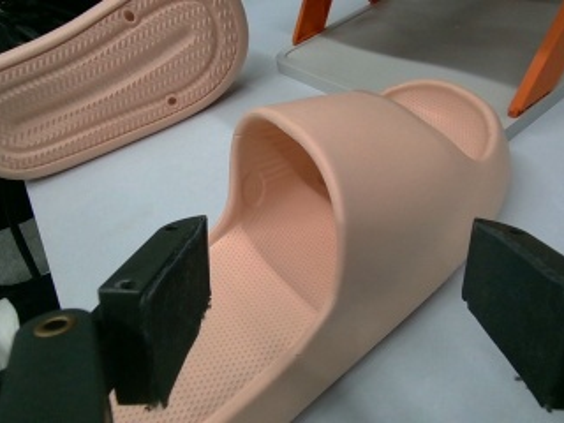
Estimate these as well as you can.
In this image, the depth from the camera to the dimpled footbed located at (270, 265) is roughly 19.3 cm.
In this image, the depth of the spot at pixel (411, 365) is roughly 15.3 cm.
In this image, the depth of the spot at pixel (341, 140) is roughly 14.5 cm.
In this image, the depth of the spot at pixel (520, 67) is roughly 26.0 cm.
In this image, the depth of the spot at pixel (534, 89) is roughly 21.6 cm.
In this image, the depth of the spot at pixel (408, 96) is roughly 22.9 cm.
